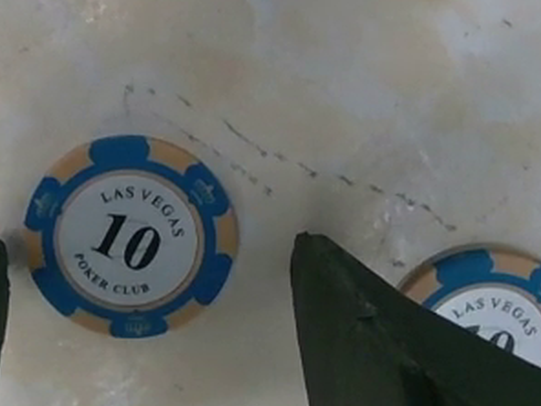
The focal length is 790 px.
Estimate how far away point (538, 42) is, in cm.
14.3
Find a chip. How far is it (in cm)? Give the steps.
Pixel: (132, 220)
Edges: (29, 202), (231, 269)
Size in the image = sqrt((231 - 29)**2 + (269 - 202)**2) = 213 px
Real size ~ 4.0 cm
Distance = focal length * real size / size in the image = 790 * 4.0 / 213 = 14.8 cm
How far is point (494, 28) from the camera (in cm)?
14.2
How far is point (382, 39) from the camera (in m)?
0.14
